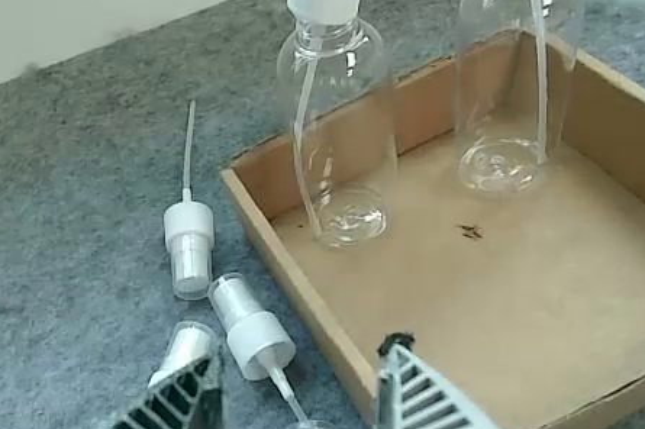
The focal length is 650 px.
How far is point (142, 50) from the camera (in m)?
0.416
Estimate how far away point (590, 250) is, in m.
0.258
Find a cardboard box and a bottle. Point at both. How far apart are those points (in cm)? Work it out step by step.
Cardboard box: pixel (563, 318), depth: about 24.4 cm
Bottle: pixel (521, 26), depth: about 23.1 cm
Offset across the image: about 10.5 cm
Depth offset = 24.4 - 23.1 = 1.3 cm
Straight-line distance = sqrt(offset across the image^2 + depth offset^2) = sqrt(10.5^2 + 1.3^2) = 10.6 cm
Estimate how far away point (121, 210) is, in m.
0.333
